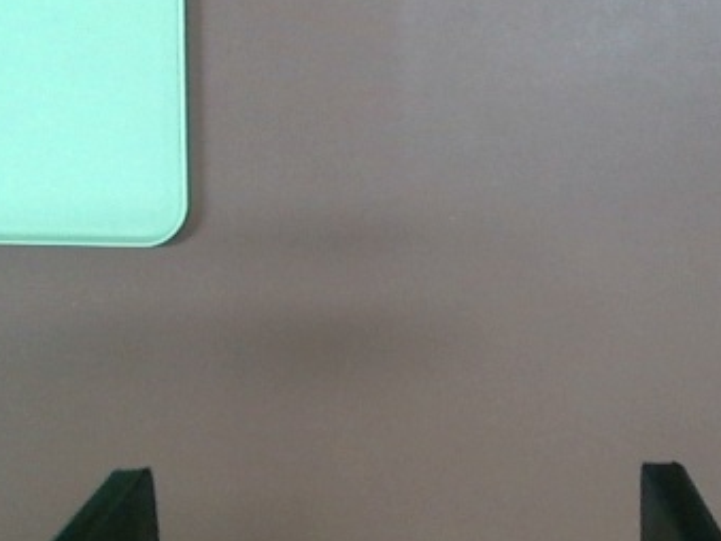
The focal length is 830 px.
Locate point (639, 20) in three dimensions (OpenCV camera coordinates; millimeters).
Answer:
(209, -187, 584)

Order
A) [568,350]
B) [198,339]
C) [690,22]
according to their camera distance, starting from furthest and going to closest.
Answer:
[198,339], [568,350], [690,22]

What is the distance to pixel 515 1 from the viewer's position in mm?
595

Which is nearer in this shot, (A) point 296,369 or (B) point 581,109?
(B) point 581,109

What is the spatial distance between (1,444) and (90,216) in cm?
20.9

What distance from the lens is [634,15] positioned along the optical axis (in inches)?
22.98

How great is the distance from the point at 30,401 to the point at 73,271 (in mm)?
116

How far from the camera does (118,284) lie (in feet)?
2.257

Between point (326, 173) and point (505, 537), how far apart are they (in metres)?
0.327

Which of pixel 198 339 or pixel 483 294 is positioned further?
pixel 198 339

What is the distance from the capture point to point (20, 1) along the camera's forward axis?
2.125 ft

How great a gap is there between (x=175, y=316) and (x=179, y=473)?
13.2cm

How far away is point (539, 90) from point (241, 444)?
1.215ft

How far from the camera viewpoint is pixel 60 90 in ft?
2.159

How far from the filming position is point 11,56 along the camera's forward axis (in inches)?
25.90

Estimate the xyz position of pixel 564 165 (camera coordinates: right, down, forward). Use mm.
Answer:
(157, -80, 615)

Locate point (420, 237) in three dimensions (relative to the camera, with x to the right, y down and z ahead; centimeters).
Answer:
(4.7, -2.6, 64.3)

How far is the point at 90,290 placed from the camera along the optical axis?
2.271 feet

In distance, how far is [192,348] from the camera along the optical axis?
690 mm

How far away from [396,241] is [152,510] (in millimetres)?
495

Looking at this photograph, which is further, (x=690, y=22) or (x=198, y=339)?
(x=198, y=339)

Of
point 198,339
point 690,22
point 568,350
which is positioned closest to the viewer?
point 690,22

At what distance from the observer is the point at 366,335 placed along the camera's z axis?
2.185 ft
